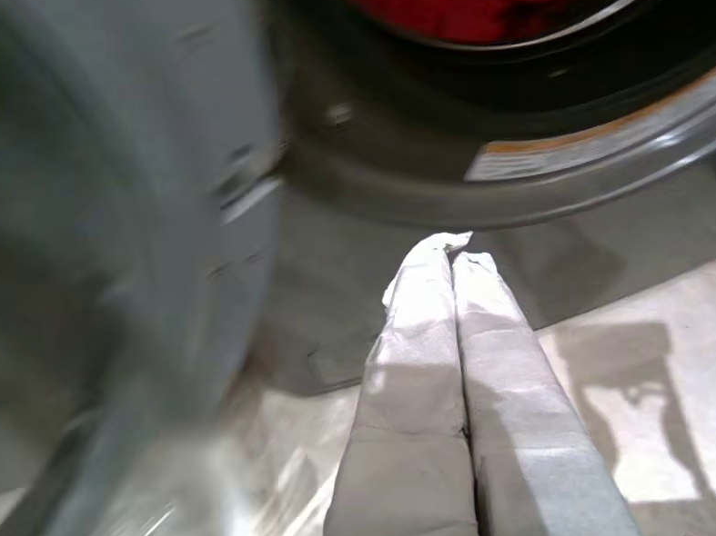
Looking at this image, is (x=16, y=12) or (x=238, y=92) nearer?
(x=16, y=12)

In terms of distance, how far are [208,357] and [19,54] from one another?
0.202 metres

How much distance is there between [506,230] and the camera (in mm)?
511

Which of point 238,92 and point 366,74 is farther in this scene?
point 366,74

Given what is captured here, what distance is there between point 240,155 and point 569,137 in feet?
1.014

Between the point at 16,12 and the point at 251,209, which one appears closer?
the point at 16,12

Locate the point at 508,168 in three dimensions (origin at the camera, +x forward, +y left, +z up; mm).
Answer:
(491, -124, 82)

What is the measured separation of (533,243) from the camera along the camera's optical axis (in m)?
0.547

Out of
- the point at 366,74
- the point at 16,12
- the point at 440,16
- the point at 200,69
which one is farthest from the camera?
the point at 440,16

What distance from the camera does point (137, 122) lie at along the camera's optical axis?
23.1 cm

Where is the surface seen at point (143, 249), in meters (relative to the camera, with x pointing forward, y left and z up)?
(0.273, 0.096, 0.008)

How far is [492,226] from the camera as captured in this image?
19.63 inches

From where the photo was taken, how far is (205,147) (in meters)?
0.266

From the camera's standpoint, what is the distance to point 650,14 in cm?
49.3

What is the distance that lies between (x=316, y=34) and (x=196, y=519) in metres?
0.576

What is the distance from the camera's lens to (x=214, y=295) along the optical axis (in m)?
0.326

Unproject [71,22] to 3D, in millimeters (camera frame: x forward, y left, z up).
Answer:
(194, 89, 76)

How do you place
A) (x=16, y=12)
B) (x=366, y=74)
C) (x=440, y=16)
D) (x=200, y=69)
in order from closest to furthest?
1. (x=16, y=12)
2. (x=200, y=69)
3. (x=366, y=74)
4. (x=440, y=16)

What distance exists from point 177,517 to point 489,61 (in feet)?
1.972

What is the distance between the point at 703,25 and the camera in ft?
1.506

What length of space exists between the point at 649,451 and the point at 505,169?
0.415 m

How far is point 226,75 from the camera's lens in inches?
10.02

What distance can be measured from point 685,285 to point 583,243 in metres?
0.292
